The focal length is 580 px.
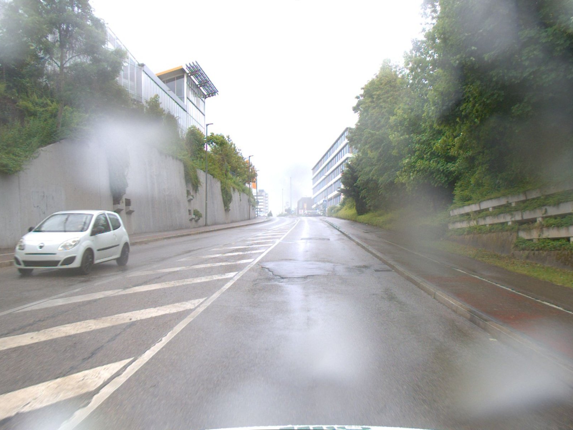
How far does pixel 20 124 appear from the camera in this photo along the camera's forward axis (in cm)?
2522

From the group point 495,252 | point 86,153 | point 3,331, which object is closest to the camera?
point 3,331

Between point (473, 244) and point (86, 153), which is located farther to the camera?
point (86, 153)

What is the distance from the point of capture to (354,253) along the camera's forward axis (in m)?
19.9

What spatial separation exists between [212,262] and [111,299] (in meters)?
6.69

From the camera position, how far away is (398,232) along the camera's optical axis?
106 feet

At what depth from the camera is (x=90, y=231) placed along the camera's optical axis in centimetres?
1410

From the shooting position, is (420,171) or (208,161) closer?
(420,171)

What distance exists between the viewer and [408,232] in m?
31.0

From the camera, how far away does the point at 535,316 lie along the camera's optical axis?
7.67m

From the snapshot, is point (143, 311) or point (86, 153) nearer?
point (143, 311)

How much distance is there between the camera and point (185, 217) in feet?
139

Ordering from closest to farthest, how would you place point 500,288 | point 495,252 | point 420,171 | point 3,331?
point 3,331
point 500,288
point 495,252
point 420,171

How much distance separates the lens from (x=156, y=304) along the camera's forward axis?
9.23m

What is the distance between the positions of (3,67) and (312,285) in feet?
74.8

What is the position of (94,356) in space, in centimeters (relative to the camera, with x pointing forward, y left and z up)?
(606, 199, -140)

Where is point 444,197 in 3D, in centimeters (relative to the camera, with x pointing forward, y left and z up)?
(3317, -912, 98)

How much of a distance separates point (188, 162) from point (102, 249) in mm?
30159

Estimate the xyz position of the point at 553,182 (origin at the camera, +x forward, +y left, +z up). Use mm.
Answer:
(15904, -7397, 842)

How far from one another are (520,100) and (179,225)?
2903 centimetres

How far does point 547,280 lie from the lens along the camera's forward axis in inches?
438

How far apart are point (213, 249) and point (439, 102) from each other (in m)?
9.59

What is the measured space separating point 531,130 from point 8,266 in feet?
50.4
